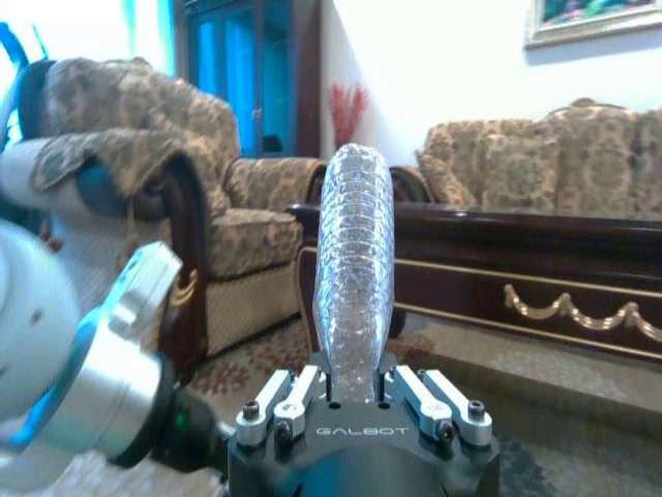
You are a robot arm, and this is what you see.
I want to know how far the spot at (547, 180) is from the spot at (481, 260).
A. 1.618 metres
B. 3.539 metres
A
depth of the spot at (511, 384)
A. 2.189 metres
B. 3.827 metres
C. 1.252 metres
C
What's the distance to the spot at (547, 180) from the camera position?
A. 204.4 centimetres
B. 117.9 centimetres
A
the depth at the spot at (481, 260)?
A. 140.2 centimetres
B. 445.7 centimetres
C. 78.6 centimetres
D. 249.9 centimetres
C
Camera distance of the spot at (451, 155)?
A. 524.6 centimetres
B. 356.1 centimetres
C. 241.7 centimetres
C
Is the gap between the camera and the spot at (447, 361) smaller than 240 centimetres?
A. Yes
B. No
A
